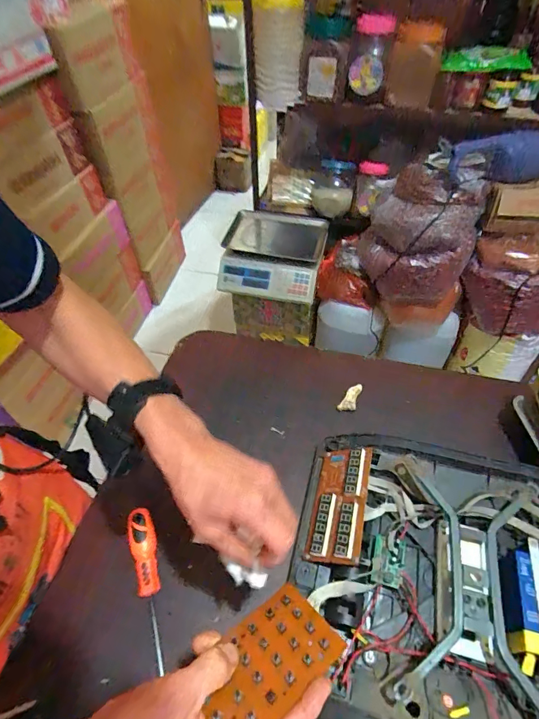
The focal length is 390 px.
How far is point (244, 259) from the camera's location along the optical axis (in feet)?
4.346

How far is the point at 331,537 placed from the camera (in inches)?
18.78

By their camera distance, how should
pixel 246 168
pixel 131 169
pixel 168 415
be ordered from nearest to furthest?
1. pixel 168 415
2. pixel 131 169
3. pixel 246 168

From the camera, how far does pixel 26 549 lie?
0.424 m

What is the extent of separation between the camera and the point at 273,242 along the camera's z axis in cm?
135.1

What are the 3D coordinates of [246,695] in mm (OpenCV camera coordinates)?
(-16, 239, 280)

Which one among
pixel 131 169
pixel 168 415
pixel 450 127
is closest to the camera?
pixel 168 415

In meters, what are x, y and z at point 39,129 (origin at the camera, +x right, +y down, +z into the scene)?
(-0.741, -0.741, 1.266)

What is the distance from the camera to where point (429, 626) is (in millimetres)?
446

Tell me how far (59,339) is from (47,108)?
124.2cm

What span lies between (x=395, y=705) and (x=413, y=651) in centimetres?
5.1

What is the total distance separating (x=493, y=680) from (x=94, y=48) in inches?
71.56

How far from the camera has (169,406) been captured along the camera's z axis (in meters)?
0.378

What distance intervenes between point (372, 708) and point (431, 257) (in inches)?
39.77

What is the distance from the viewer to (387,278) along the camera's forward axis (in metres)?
1.191

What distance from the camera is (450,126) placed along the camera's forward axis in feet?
3.966

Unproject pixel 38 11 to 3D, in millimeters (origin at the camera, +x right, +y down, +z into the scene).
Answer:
(-684, -1032, 1165)

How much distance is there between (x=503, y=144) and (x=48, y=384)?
1.329m

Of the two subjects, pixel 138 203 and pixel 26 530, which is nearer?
pixel 26 530

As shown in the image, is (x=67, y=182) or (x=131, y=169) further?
(x=131, y=169)

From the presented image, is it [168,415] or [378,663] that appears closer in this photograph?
[168,415]

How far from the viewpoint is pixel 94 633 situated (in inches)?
18.69

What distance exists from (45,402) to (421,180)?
1.176m
